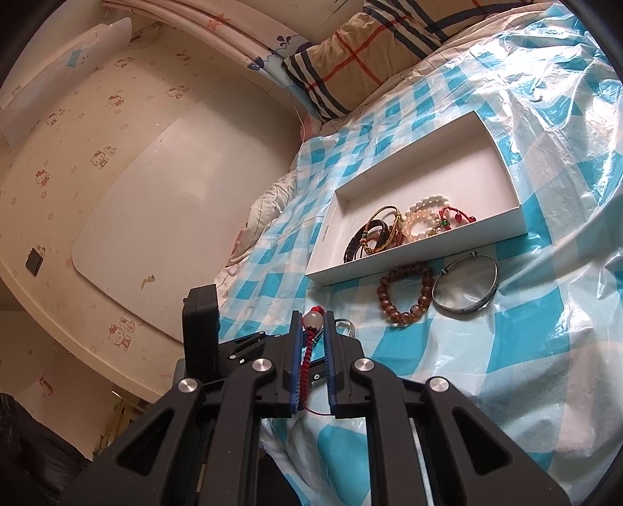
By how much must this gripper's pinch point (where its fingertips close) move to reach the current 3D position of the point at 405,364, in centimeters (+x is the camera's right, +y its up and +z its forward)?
(7.1, -4.5, 3.6)

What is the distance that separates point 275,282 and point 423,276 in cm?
32.1

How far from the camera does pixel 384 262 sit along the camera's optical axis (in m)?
0.25

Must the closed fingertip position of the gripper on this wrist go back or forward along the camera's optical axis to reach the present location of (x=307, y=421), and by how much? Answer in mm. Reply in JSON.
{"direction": "forward", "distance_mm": 38}

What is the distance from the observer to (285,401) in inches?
2.48

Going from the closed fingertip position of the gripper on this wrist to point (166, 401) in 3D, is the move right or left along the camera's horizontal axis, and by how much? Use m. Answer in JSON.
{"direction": "left", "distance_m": 0.045}

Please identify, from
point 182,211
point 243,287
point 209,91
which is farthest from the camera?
point 209,91

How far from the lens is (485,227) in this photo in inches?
6.27

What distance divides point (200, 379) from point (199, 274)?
777mm

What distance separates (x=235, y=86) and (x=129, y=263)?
111.2 centimetres

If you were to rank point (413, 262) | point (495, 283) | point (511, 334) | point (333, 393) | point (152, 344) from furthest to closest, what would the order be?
point (152, 344) → point (413, 262) → point (495, 283) → point (511, 334) → point (333, 393)

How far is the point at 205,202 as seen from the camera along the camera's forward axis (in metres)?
0.91

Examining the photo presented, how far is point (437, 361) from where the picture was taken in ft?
0.46

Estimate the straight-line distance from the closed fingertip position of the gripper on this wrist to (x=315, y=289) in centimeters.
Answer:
23.2

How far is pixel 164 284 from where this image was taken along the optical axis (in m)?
0.77

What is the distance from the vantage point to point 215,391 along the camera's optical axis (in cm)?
6.7

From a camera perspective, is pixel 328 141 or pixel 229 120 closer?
pixel 328 141

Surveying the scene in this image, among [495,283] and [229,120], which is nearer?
[495,283]

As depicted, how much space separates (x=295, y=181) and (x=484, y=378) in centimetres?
89.2

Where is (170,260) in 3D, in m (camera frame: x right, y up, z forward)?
(-0.539, 0.000, 0.794)

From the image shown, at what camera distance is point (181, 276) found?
31.86 inches

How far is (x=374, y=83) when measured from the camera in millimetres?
717

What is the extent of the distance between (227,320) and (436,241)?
0.48m

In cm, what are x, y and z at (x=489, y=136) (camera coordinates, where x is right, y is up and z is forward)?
(20.8, 14.7, 19.6)

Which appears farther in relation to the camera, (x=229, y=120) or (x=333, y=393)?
(x=229, y=120)

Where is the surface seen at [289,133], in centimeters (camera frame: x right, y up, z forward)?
(-13.3, 71.5, 120.3)

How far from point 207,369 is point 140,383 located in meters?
0.83
